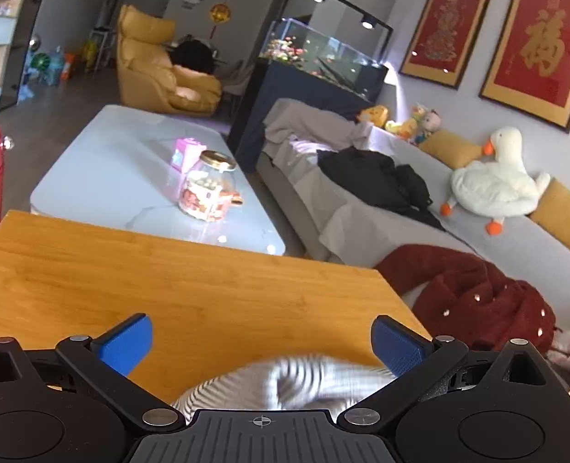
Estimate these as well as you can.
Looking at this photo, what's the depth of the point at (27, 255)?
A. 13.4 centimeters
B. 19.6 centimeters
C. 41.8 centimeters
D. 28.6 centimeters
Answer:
D. 28.6 centimeters
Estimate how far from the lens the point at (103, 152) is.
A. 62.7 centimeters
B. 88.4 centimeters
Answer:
B. 88.4 centimeters
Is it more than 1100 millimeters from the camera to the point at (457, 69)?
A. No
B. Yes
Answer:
B. Yes
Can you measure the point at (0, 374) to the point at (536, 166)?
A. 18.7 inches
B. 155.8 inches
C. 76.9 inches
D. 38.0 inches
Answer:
C. 76.9 inches
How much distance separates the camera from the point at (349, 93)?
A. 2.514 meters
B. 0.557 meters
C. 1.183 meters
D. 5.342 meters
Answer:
A. 2.514 meters
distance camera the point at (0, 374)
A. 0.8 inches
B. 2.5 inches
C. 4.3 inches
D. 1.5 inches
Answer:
B. 2.5 inches
